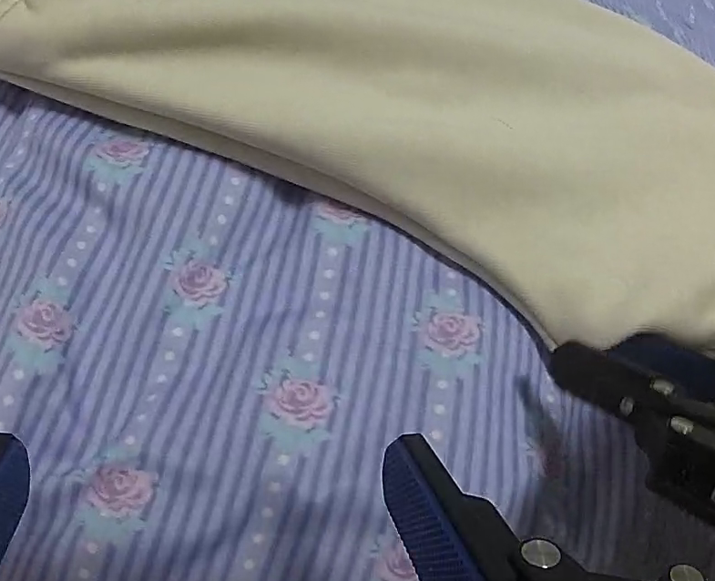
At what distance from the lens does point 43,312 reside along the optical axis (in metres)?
0.175

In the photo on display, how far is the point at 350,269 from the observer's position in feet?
0.680

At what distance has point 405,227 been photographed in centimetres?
21.8

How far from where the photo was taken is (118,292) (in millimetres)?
185

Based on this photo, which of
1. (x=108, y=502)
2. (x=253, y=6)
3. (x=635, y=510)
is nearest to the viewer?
(x=108, y=502)

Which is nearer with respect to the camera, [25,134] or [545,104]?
[25,134]

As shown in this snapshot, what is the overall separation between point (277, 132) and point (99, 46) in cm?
9.2

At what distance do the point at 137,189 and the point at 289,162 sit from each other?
0.200ft

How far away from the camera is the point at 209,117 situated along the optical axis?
0.673 feet

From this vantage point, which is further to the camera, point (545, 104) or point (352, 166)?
point (545, 104)

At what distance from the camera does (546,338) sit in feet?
0.676

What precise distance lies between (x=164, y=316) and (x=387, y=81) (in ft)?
0.470

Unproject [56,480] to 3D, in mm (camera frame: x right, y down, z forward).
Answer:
(-91, 61, 149)

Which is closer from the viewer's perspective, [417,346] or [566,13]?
[417,346]

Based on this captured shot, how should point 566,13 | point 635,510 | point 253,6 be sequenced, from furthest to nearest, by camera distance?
1. point 566,13
2. point 253,6
3. point 635,510

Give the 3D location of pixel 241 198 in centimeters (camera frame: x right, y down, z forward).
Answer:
(-4.4, -3.6, 21.3)

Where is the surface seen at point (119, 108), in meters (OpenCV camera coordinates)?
(-0.097, -0.078, 0.213)

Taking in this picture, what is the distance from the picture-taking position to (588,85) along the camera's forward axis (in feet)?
0.921

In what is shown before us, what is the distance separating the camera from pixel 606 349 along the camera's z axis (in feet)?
0.662

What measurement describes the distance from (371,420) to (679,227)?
0.187 m

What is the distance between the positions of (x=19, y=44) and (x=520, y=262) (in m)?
0.230

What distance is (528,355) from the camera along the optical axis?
0.684 ft

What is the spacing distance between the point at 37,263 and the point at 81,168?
0.047 metres
